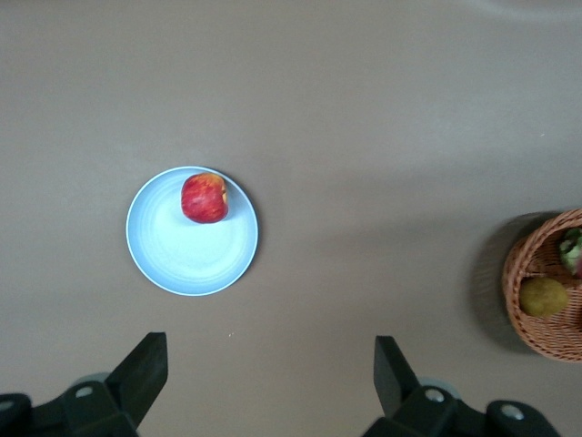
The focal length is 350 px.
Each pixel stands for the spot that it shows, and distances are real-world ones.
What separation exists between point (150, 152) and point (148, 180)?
43 millimetres

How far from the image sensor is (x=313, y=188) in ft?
1.832

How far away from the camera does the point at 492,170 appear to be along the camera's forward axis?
1.859ft

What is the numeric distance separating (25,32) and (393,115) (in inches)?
22.07

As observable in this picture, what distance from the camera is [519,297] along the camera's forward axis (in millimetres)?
546

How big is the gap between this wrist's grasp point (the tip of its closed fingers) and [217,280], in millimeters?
408

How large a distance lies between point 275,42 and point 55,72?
332 mm

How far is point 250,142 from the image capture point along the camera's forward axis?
0.546 m

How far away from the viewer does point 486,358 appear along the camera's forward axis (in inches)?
23.93

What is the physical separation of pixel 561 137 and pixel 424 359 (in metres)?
0.428

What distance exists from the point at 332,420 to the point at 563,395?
1.356ft

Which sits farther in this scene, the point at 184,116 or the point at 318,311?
the point at 318,311

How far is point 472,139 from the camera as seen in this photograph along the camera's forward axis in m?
0.559

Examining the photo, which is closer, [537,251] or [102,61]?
[102,61]

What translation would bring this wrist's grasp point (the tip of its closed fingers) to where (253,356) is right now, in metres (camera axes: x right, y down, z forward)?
(-0.058, 0.162, 0.424)

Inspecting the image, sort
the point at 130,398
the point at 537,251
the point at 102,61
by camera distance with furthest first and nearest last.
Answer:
the point at 537,251, the point at 102,61, the point at 130,398

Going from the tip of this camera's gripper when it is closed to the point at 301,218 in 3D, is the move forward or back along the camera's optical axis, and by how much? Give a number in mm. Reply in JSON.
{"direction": "forward", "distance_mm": 399}

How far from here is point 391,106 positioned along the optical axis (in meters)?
0.547

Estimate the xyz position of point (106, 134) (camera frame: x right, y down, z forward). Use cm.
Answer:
(-28.5, -13.4, 53.4)

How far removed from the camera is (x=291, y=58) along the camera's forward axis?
1.748 feet

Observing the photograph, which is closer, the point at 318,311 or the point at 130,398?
the point at 130,398

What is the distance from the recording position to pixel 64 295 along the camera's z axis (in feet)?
1.842

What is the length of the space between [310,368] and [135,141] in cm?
46.3

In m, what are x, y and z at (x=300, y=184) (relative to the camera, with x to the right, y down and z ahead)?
(0.010, -0.060, 0.557)

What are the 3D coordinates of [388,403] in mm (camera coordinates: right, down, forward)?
(34, 66, 127)

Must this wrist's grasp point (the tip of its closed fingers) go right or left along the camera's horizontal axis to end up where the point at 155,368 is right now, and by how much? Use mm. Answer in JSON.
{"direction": "left", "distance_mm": 44}

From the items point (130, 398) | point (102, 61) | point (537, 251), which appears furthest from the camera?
point (537, 251)
